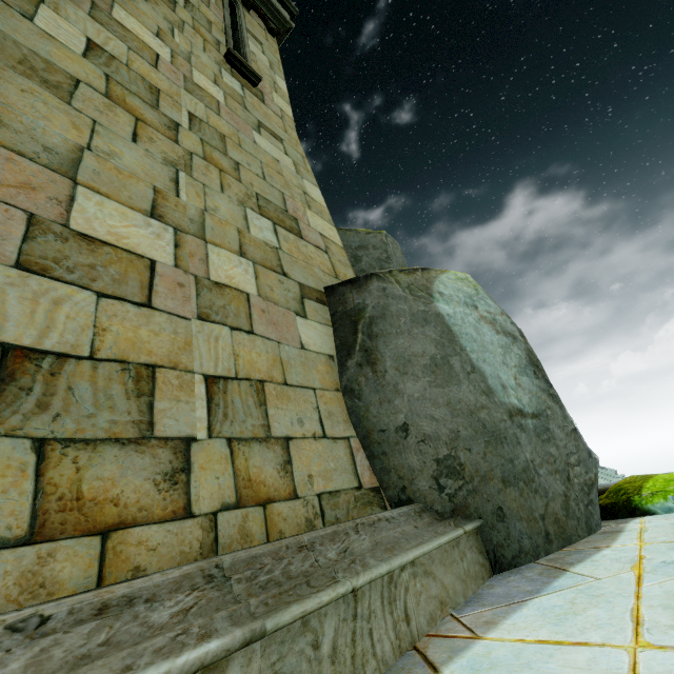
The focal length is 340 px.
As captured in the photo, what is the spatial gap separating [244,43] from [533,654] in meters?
6.79

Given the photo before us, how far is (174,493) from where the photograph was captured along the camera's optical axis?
1.31m

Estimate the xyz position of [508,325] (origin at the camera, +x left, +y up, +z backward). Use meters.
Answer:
(-1.63, 0.11, -3.20)

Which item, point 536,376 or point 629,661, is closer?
point 629,661

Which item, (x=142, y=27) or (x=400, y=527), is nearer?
(x=400, y=527)

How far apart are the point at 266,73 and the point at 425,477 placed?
19.4ft

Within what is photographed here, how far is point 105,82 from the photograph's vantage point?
7.52 feet

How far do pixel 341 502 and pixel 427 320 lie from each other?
1655 mm

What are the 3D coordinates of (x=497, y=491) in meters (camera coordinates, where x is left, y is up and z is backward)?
(-1.16, -1.11, -2.43)

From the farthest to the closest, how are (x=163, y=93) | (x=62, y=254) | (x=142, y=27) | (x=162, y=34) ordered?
(x=162, y=34) > (x=142, y=27) > (x=163, y=93) > (x=62, y=254)

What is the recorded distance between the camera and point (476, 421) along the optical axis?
8.54 feet

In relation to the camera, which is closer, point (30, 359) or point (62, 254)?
point (30, 359)

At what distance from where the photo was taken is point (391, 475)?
2.28 meters

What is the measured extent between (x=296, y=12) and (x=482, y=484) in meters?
8.87

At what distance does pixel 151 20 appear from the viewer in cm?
330

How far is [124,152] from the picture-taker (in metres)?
2.08

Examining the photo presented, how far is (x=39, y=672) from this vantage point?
2.44 feet

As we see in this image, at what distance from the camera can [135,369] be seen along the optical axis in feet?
4.73

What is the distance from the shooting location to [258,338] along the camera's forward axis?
210 cm

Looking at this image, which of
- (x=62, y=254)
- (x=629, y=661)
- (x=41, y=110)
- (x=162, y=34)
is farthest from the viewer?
(x=162, y=34)

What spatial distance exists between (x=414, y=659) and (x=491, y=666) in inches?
12.0

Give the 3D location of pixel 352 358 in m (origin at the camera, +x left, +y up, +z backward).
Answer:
(-0.12, -0.17, -2.60)

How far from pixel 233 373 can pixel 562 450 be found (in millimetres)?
2839
